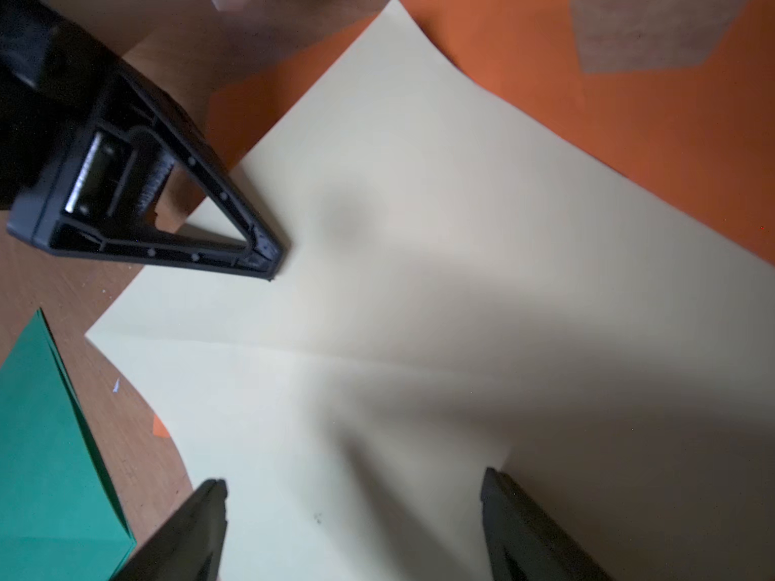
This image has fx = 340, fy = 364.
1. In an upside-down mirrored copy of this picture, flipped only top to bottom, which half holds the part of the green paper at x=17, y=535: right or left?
Left
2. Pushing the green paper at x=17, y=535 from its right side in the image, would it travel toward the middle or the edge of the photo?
The edge
